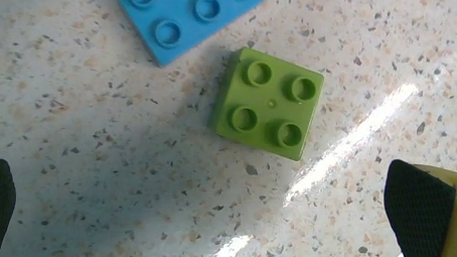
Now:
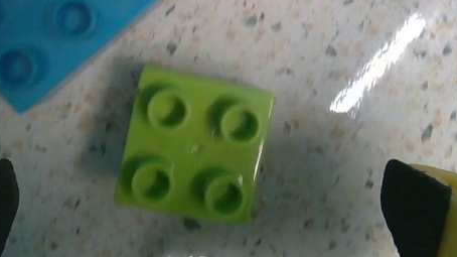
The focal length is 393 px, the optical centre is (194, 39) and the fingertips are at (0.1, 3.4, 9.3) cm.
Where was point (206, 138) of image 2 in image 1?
[279, 98]
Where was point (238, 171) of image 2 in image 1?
[297, 122]
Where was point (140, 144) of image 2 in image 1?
[237, 95]
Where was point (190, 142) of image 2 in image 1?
[269, 99]
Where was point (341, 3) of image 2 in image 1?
[366, 29]
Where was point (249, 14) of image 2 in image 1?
[304, 28]
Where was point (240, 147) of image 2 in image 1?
[302, 104]
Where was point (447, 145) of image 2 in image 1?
[434, 139]
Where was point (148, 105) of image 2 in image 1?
[248, 68]
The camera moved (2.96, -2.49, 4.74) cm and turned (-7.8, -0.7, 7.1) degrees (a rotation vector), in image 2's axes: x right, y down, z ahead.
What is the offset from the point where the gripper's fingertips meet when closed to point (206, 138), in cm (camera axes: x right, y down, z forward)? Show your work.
Same point in image 1: (279, 98)
Lens distortion: small
With the camera's turn undone = (279, 98) rotated by (7.8, 0.7, -7.1) degrees = (287, 33)
Disparity in y = 33 - 138 = -105 px
Pixels from centre = 33 - 39 = -6 px
Depth = (focal length · move down - pixels from centre · move ahead) / disparity = (393 · (-2.49) - (-6) · 4.74) / (-105) = (-978.57 - (-28.44)) / (-105) = -950.13 / (-105) = 9.0 cm
Right of the camera = (x - centre x) · depth / focal length = (206 - 194) · 9.0 / 393 = 0.3 cm
Down from the camera = (y - centre y) · depth / focal length = (138 - 39) · 9.0 / 393 = 2.3 cm
Offset = (right, down, depth) - fingertips = (0.3, 2.3, 9.0) - (0.1, 3.4, 9.3) = (0.2, -1.1, -0.3) cm
Between the fingers? maybe
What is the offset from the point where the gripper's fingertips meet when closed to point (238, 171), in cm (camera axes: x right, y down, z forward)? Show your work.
Same point in image 1: (297, 122)
Lens distortion: small
With the camera's turn undone = (297, 122) rotated by (7.8, 0.7, -7.1) degrees = (306, 54)
Disparity in y = 54 - 171 = -117 px
Pixels from centre = 54 - 39 = 15 px
Depth = (focal length · move down - pixels from centre · move ahead) / disparity = (393 · (-2.49) - 15 · 4.74) / (-117) = (-978.57 - 71.1) / (-117) = -1049.67 / (-117) = 9.0 cm
Right of the camera = (x - centre x) · depth / focal length = (238 - 194) · 9.0 / 393 = 1.0 cm
Down from the camera = (y - centre y) · depth / focal length = (171 - 39) · 9.0 / 393 = 3.0 cm
Offset = (right, down, depth) - fingertips = (1.0, 3.0, 9.0) - (0.1, 3.4, 9.3) = (0.9, -0.4, -0.3) cm
Between the fingers? yes
